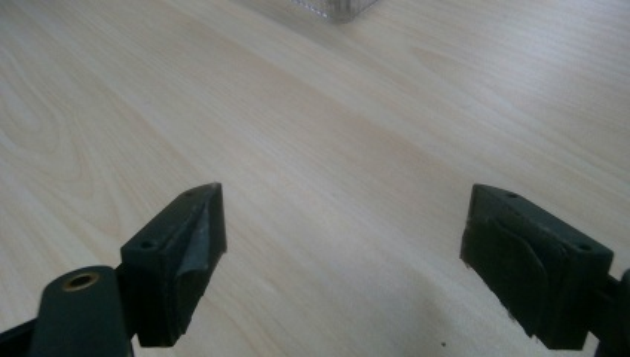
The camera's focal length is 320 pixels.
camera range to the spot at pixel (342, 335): 12 centimetres.
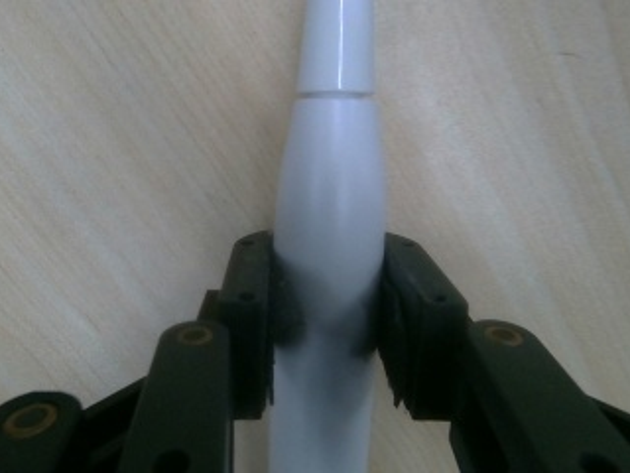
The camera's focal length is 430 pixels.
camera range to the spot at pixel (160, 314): 12 centimetres.
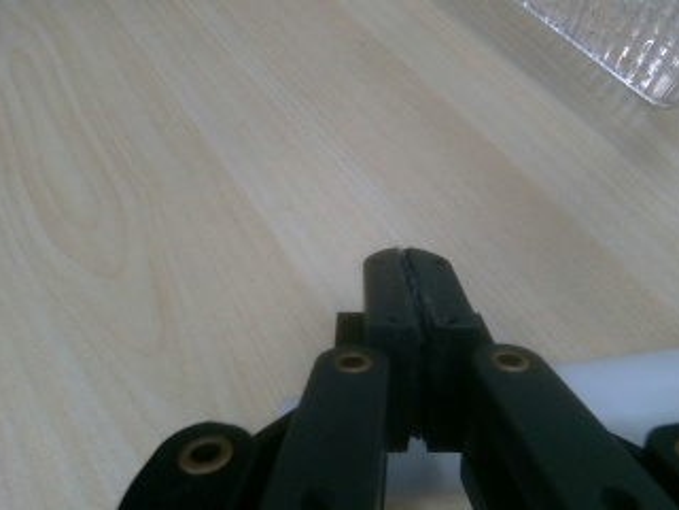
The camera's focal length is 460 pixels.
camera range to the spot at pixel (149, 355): 13 centimetres.
